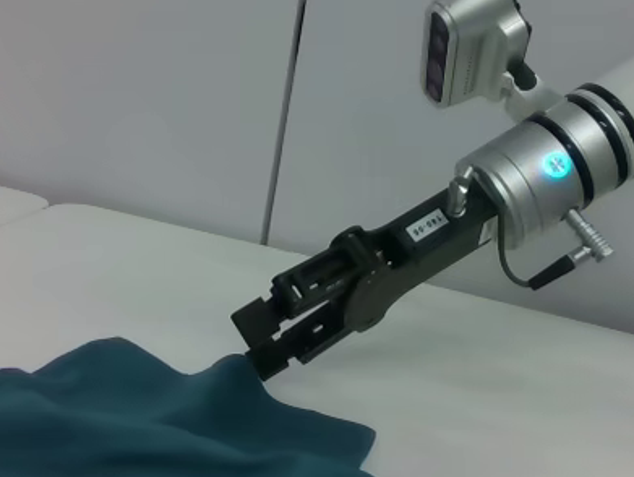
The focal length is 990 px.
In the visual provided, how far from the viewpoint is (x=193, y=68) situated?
814mm

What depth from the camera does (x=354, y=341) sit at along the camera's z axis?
0.652 m

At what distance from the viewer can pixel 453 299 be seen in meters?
0.779

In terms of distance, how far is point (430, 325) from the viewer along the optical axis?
70.9cm

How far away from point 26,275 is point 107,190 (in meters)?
0.204

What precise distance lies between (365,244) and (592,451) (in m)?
0.175

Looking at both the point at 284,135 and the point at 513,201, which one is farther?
the point at 284,135

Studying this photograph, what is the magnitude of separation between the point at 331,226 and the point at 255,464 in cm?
39.8

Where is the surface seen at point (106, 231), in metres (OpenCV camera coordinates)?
(-0.170, -0.006, 0.791)

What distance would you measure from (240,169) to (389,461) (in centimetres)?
38.3

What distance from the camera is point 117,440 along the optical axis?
434 millimetres

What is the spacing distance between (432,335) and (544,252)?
152 millimetres

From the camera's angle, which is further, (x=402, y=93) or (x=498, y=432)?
(x=402, y=93)

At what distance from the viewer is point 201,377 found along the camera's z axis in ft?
1.716

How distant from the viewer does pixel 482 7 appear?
0.538 metres

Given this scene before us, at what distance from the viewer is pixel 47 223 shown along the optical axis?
789mm

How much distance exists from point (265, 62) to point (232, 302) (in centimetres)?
22.1

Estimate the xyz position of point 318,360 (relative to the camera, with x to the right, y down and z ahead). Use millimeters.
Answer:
(1, 76, 610)

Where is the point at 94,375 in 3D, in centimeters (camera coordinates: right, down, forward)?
(-11.8, 7.3, 52.1)

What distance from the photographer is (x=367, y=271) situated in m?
0.508

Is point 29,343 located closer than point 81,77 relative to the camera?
Yes
